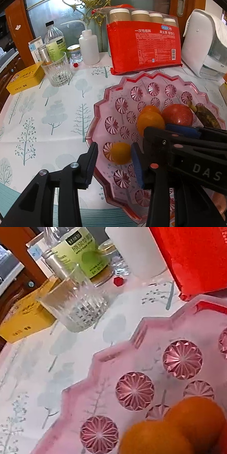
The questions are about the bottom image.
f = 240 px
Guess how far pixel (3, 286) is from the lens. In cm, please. 135
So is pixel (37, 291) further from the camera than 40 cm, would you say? Yes
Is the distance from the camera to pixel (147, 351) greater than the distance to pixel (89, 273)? No
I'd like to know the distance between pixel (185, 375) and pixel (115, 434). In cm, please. 7
